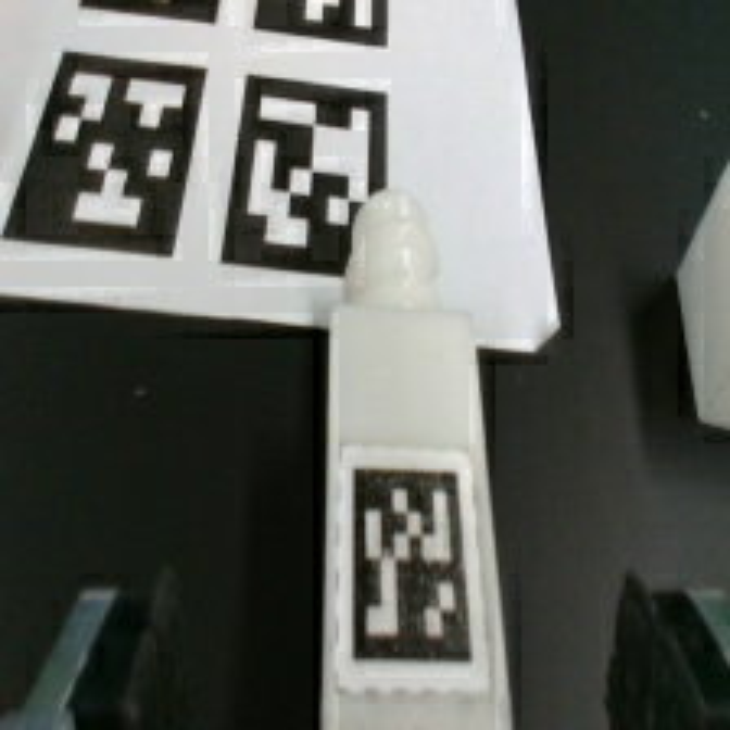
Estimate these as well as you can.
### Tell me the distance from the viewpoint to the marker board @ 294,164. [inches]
6.3in

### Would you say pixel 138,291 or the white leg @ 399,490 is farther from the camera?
pixel 138,291

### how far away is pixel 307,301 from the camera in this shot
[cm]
14.3cm

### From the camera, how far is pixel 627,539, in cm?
12.6cm

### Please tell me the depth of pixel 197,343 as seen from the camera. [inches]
5.4in

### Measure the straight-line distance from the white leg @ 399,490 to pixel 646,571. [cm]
7.0cm

